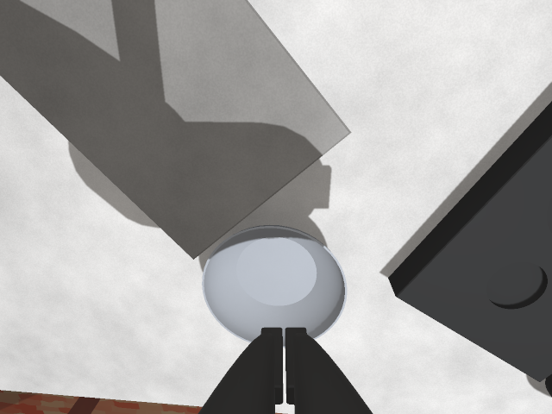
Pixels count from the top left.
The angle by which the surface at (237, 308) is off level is 47 deg.
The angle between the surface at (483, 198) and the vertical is 1 deg.
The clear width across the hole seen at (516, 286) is 0.030 meters.
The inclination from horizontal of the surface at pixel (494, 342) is 0 deg.
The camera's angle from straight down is 22 deg.
